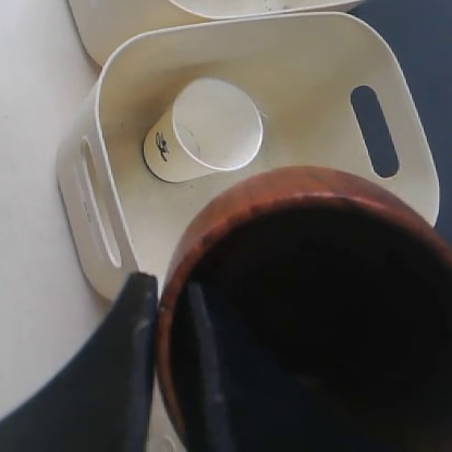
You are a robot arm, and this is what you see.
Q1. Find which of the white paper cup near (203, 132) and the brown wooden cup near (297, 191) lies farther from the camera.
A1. Probably the white paper cup.

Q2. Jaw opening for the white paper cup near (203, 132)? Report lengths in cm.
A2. I'd put it at 6.8 cm.

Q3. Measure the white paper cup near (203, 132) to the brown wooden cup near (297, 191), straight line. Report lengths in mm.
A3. 354 mm or so.

